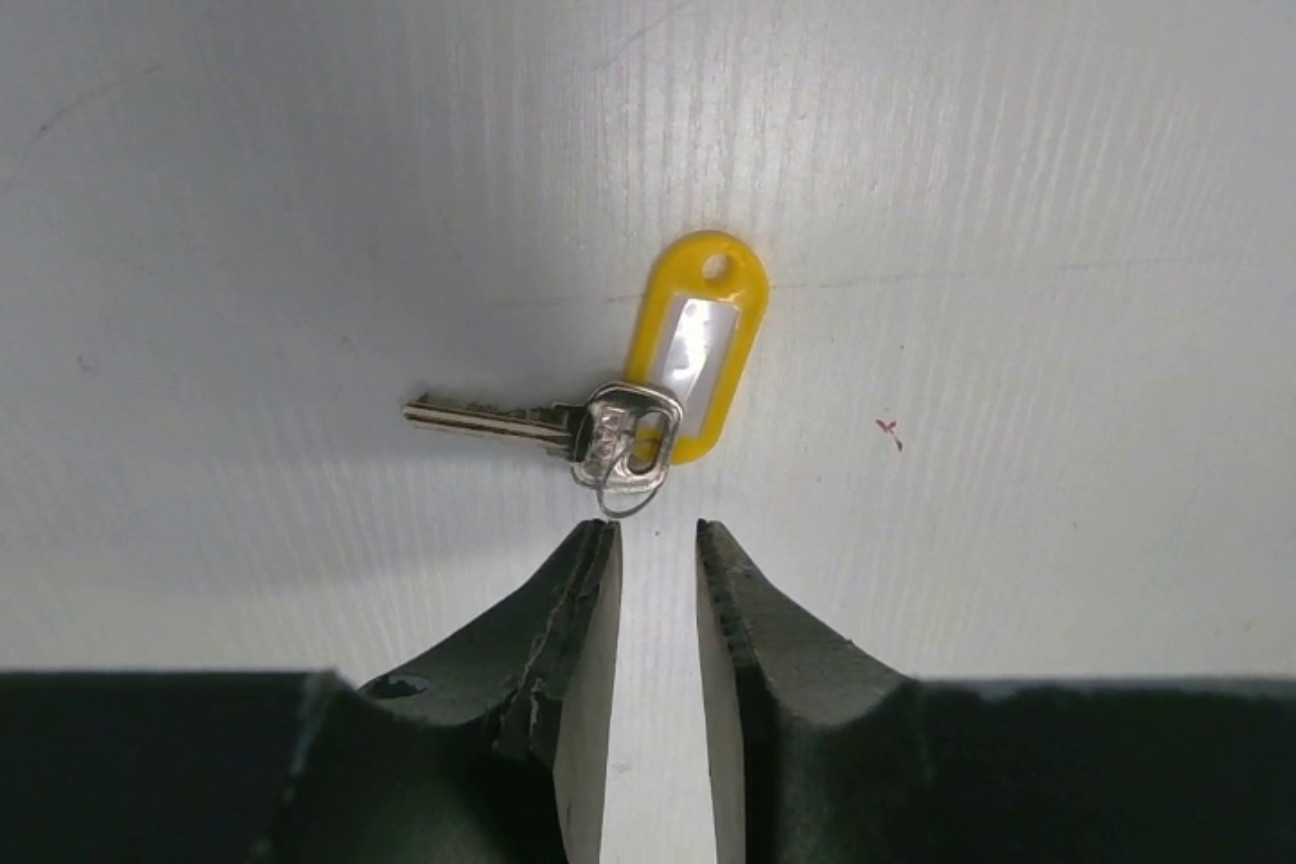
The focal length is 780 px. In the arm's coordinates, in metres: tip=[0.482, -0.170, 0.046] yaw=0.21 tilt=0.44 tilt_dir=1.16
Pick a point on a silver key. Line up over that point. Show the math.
Silver key: pixel (494, 420)
Where the gripper would land: (631, 474)
Gap right in the image ≈ -0.027 m
Gap up in the image ≈ 0.017 m
Image right, in the arm's axes = (cos(yaw), sin(yaw)) = (cos(0.21), sin(0.21)) = (0.978, 0.208)
Image up, in the arm's axes = (-sin(yaw), cos(yaw)) = (-0.208, 0.978)
Move = gap right × image right + gap up × image up = -0.027 × (0.978, 0.208) + 0.017 × (-0.208, 0.978) = (-0.030, 0.011) m
Goal = tip + move = (0.482, -0.170) + (-0.030, 0.011) = (0.452, -0.159) m
Length of the move = √((-0.030)² + 0.011²) = 0.032 m
Lined up to begin with (within 0.02 m)? 0.032 ≥ 0.02, so no
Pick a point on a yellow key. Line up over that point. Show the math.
Yellow key: pixel (683, 369)
Where the gripper would land: (631, 474)
Gap right in the image ≈ 0.010 m
Gap up in the image ≈ 0.024 m
Image right, in the arm's axes = (cos(yaw), sin(yaw)) = (cos(0.21), sin(0.21)) = (0.978, 0.208)
Image up, in the arm's axes = (-sin(yaw), cos(yaw)) = (-0.208, 0.978)
Move = gap right × image right + gap up × image up = 0.010 × (0.978, 0.208) + 0.024 × (-0.208, 0.978) = (0.005, 0.026) m
Goal = tip + move = (0.482, -0.170) + (0.005, 0.026) = (0.487, -0.144) m
Length of the move = √(0.005² + 0.026²) = 0.026 m
Lined up to begin with (within 0.02 m)? 0.026 ≥ 0.02, so no
